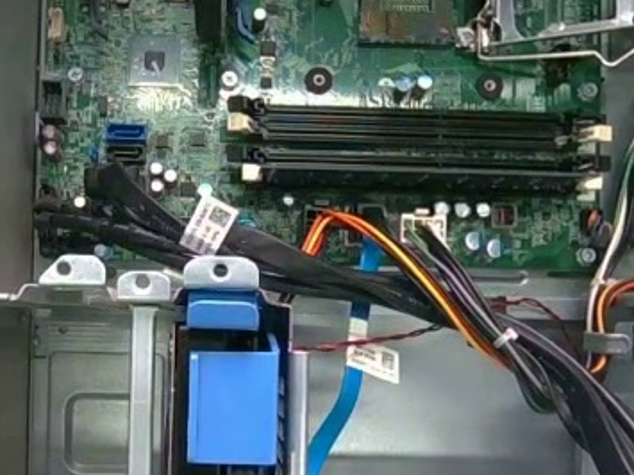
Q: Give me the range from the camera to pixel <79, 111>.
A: Its depth is about 30.3 cm.
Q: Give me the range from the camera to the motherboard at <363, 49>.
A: Its depth is about 32.6 cm.
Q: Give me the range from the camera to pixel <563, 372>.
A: Its depth is about 25.7 cm.
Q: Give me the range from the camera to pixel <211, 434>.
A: Its depth is about 15.9 cm.
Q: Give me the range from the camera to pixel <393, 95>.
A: Its depth is about 32.5 cm.
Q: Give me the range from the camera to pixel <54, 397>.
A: Its depth is about 30.0 cm.
